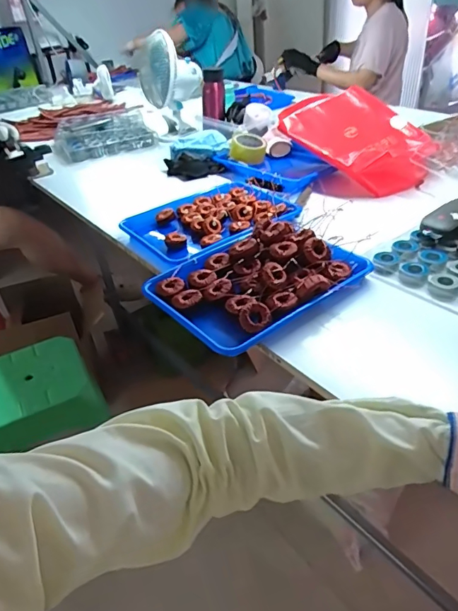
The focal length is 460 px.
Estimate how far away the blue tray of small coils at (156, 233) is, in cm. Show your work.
Endpoints: (119, 227), (300, 208)
Actual size ≈ 39.5 cm
Size in the image = √((300 - 119)² + (227 - 208)²) = 182 px
Distance = focal length × actual size / size in the image = 460 × 39.5 / 182 = 99.8 cm
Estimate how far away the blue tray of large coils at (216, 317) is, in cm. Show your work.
Endpoints: (143, 294), (371, 265)
Actual size ≈ 38.8 cm
Size in the image = √((371 - 143)² + (294 - 265)²) = 230 px
Distance = focal length × actual size / size in the image = 460 × 38.8 / 230 = 77.6 cm
